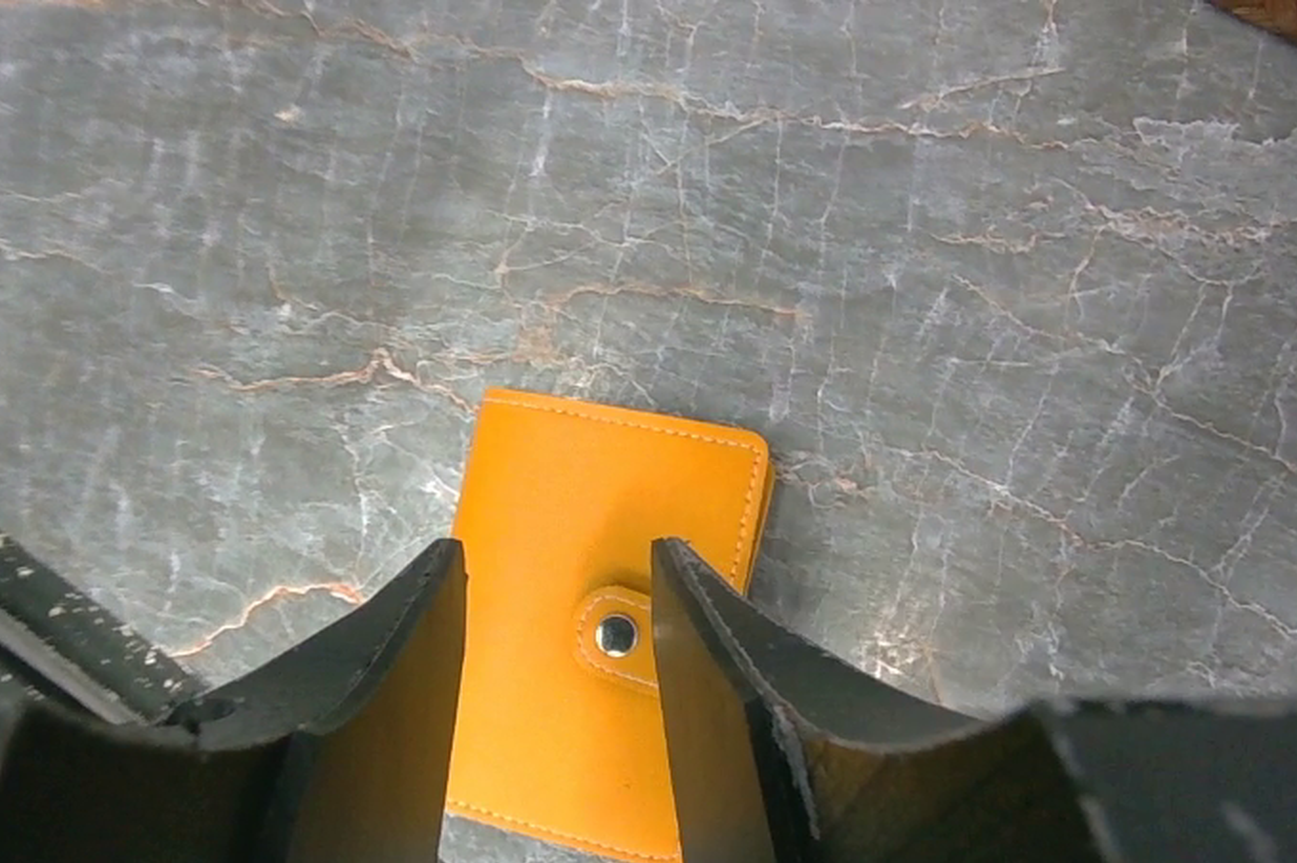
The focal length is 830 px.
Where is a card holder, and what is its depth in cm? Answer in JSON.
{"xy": [602, 505], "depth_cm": 19.5}
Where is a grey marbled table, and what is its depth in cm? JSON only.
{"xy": [982, 287], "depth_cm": 19.4}
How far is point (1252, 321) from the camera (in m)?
0.181
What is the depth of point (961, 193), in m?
0.196
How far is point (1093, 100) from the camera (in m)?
0.190
